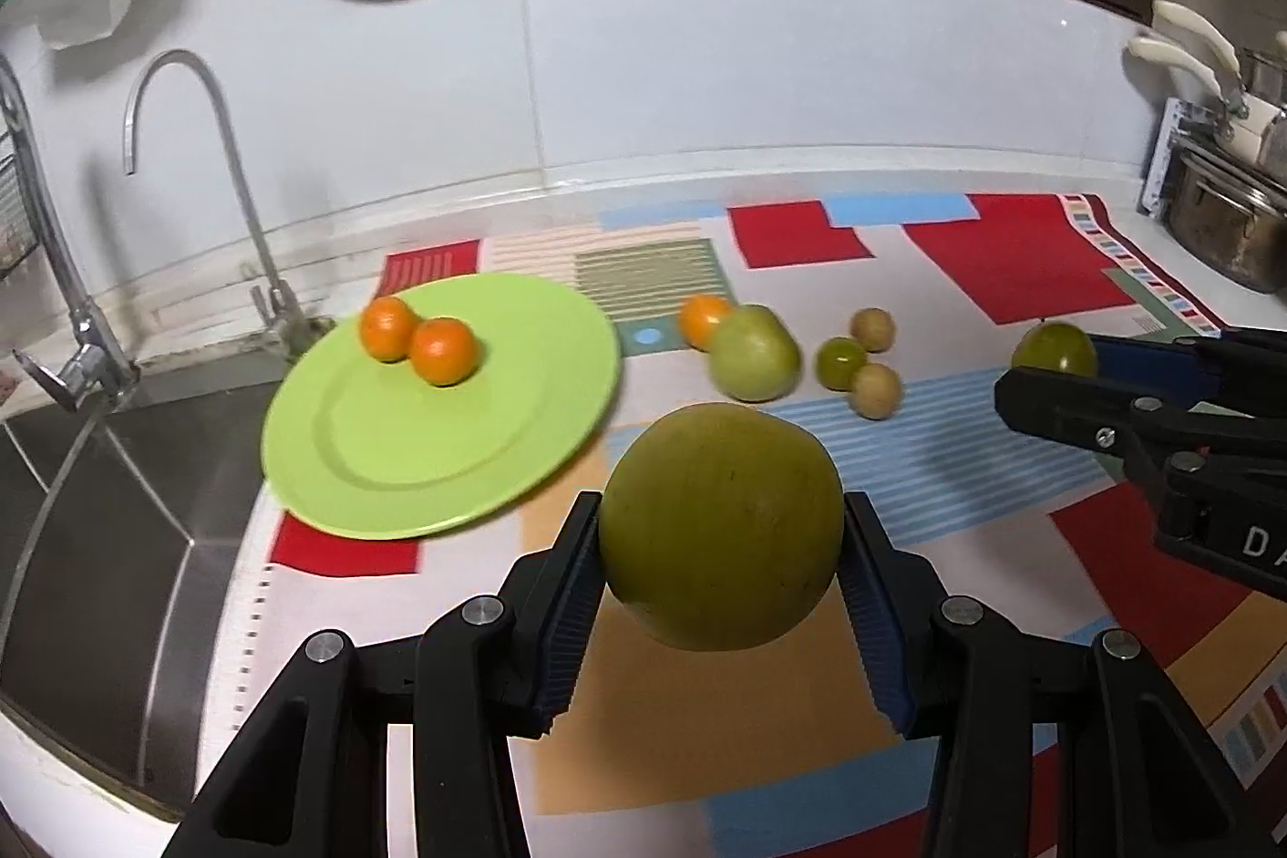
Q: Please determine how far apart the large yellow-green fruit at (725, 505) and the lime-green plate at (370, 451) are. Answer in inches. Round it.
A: About 10 in.
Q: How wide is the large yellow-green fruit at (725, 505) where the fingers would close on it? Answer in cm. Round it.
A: About 4 cm.
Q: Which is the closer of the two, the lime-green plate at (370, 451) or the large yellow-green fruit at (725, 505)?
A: The large yellow-green fruit.
